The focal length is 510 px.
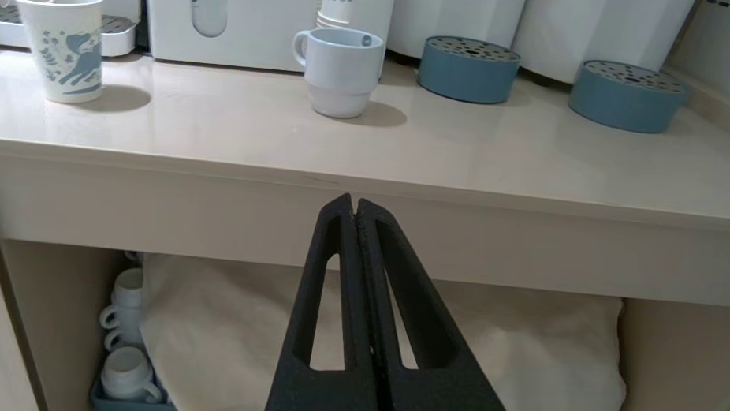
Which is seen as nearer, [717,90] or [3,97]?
[3,97]

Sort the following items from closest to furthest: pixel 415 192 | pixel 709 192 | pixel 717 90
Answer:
pixel 415 192, pixel 709 192, pixel 717 90

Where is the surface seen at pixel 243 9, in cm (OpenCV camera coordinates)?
(-13.9, -22.1, 58.4)

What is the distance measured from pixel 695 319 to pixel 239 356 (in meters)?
0.597

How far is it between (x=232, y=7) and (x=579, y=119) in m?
0.429

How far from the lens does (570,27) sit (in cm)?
70.9

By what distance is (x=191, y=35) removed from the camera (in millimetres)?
589

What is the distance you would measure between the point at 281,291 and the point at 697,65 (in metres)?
0.694

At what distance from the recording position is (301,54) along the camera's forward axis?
0.556m

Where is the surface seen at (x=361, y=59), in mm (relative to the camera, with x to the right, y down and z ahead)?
(-5, -139, 502)

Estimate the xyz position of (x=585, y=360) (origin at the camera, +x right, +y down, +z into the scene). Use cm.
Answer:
(31.2, 22.2, 75.8)

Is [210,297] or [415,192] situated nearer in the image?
[415,192]

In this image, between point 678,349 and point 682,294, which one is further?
point 678,349

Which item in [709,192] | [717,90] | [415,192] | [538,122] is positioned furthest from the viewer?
[717,90]

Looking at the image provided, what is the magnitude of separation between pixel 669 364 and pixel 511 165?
437 mm

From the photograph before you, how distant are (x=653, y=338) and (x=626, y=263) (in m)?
0.329

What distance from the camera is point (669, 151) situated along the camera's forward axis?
60.2 cm

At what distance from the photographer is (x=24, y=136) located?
39.6 cm

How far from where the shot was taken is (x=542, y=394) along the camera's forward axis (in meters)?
0.733

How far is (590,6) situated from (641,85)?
0.396ft

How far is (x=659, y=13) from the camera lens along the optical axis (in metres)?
0.689

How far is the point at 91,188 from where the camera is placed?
16.42 inches

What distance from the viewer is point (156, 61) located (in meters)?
0.602
